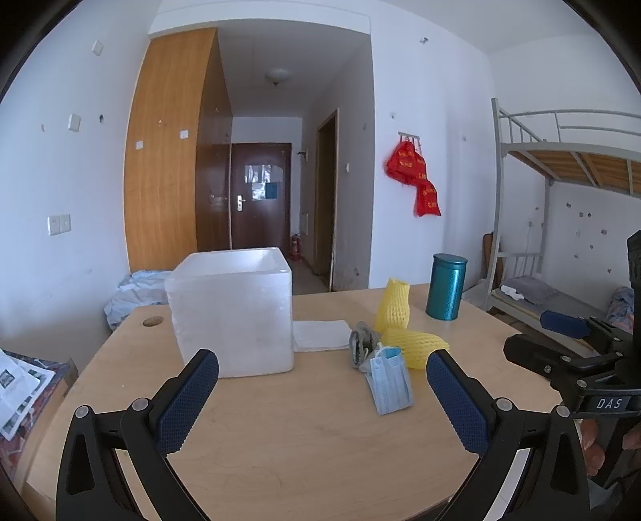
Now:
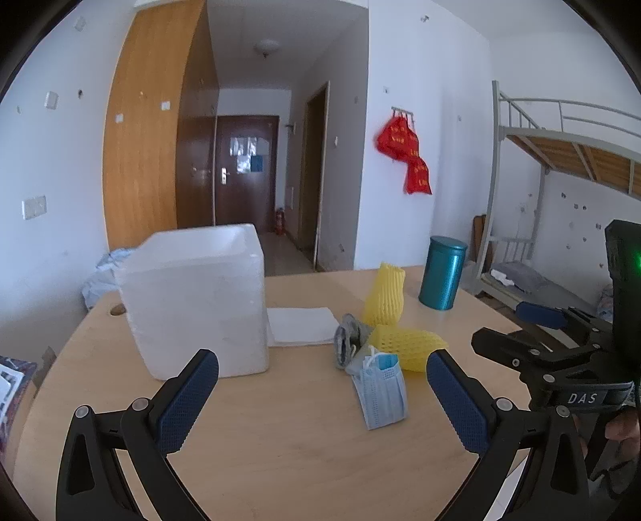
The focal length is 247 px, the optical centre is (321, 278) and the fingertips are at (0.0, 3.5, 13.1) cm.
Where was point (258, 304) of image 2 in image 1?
[287, 311]
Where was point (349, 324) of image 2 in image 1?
[361, 329]
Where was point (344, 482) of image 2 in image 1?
[359, 456]
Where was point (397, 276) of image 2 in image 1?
[403, 289]
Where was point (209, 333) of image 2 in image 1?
[242, 337]
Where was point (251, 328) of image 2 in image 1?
[280, 332]
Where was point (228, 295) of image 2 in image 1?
[263, 304]
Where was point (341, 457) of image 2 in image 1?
[357, 436]
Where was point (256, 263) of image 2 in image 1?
[286, 277]
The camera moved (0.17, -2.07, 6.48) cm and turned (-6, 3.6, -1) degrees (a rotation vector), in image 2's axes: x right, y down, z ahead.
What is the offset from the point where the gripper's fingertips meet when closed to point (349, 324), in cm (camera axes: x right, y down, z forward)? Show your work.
Same point in image 1: (361, 329)
Lens distortion: small
Corrected for the turn = (361, 329) rotated by (6, -3.6, 1) degrees = (344, 303)
Disparity in y = 303 - 324 = -21 px
Pixels from centre = 303 - 278 = 25 px
Depth = (focal length * move down - pixels from centre * move ahead) / disparity = (247 * (-2.07) - 25 * 6.48) / (-21) = (-511.29 - 162) / (-21) = -673.29 / (-21) = 32.1 cm
Right of the camera = (x - centre x) * depth / focal length = (349 - 321) * 32.1 / 247 = 3.6 cm
Down from the camera = (y - centre y) * depth / focal length = (324 - 278) * 32.1 / 247 = 6.0 cm
Offset = (right, down, depth) - fingertips = (3.6, 6.0, 32.1) - (0.0, 3.5, 13.1) = (3.6, 2.5, 19.0) cm
Would closing now pinch that exact spot? no
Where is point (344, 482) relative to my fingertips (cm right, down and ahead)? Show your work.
Same point in image 1: (359, 456)
Lens distortion: too large to triangulate
Estimated depth ≈ 17.3 cm
Right of the camera ≈ 2.2 cm
Down from the camera ≈ 19.1 cm
Offset = (right, down, depth) - fingertips = (2.2, 19.1, 17.3) - (0.0, 3.5, 13.1) = (2.2, 15.6, 4.2) cm
Would closing now pinch that exact spot? no
